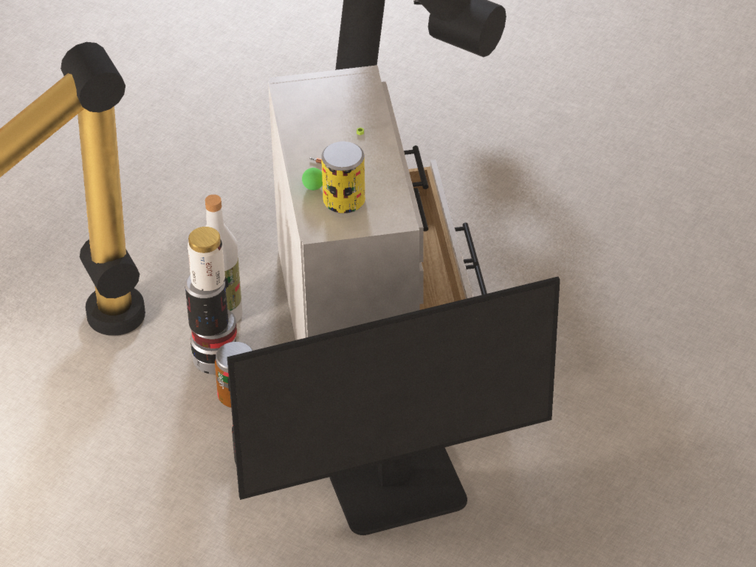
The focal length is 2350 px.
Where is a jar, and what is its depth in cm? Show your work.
Location: (206, 258)
Opposite edges: (203, 226), (209, 290)
Apparent size = sqrt((209 - 203)^2 + (290 - 226)^2) = 64 px
Actual size ≈ 12.1 cm
Depth = focal length * actual size / apparent size = 2350 * 12.1 / 64 = 444.3 cm
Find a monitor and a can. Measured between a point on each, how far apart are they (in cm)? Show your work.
Monitor: pixel (394, 402), depth ≈ 406.5 cm
Can: pixel (207, 309), depth ≈ 431.1 cm
Gap in the image plane ≈ 37.7 cm
Depth gap = 431.1 - 406.5 = 24.6 cm
Straight-line distance = sqrt(gap in the image plane^2 + depth gap^2) = sqrt(37.7^2 + 24.6^2) = 45.0 cm
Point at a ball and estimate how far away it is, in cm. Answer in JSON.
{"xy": [312, 179], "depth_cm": 412.3}
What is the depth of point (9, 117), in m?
4.97
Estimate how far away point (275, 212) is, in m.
4.75
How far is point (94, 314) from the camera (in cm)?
450.9
